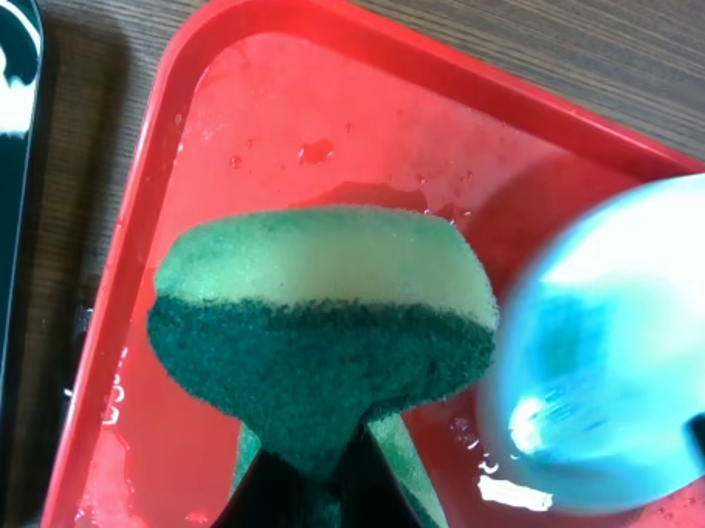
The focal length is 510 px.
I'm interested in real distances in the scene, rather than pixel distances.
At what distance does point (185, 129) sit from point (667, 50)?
0.220m

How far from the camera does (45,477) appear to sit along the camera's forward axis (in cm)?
21.6

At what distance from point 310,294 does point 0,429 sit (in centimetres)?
20.4

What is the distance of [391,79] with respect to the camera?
0.680 feet

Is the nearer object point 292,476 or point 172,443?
point 292,476

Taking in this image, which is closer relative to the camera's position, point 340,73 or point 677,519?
point 340,73

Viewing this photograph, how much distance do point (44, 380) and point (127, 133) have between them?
11.0 cm

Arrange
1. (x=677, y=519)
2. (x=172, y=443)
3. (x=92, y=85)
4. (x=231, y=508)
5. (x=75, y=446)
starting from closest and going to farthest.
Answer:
(x=231, y=508), (x=92, y=85), (x=75, y=446), (x=172, y=443), (x=677, y=519)

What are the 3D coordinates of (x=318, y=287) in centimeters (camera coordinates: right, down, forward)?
(-0.5, 0.3, 6.8)

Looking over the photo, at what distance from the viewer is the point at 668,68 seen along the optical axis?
0.241m

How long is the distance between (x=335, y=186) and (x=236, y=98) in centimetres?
5.3

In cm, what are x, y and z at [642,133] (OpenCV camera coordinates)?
(13.8, -6.2, 24.7)

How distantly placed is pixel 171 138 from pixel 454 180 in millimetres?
121

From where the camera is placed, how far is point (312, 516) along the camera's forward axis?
7.5 centimetres

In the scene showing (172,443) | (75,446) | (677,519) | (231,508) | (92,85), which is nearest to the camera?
(231,508)

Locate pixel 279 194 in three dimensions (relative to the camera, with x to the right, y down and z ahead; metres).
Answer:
(-0.031, -0.029, 0.209)

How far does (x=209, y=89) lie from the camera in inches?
7.52

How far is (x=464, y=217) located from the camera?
0.232m

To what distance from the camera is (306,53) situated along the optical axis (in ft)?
0.644

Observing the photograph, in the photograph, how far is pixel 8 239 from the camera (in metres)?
0.187

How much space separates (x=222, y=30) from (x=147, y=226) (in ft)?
0.263

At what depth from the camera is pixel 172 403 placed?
222 millimetres

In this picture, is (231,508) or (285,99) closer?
(231,508)
